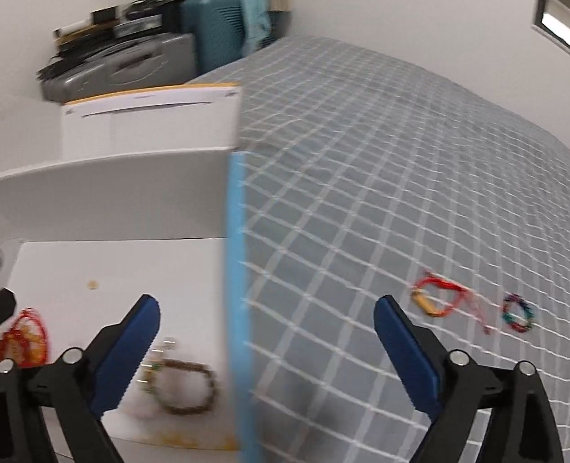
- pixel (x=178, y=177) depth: 23.4 cm
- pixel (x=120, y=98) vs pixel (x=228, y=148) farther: pixel (x=120, y=98)
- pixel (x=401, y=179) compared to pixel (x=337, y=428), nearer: pixel (x=337, y=428)
